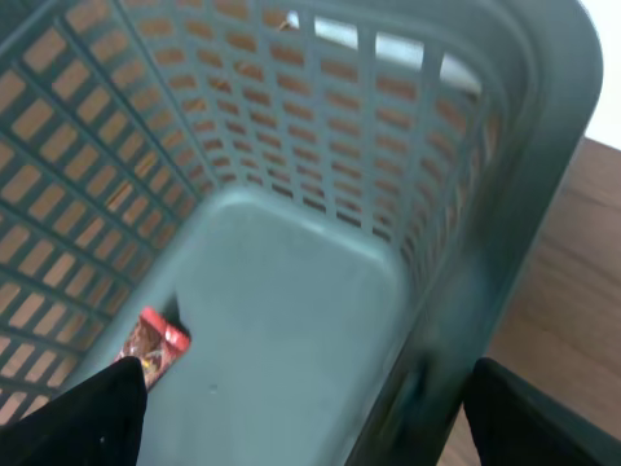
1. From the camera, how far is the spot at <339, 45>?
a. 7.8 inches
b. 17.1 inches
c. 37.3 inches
a
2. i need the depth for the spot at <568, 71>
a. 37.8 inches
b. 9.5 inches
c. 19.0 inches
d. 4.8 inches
d
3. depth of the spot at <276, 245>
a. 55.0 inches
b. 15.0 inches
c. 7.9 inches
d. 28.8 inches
b
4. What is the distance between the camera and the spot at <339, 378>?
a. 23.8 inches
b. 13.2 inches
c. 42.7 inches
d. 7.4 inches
b
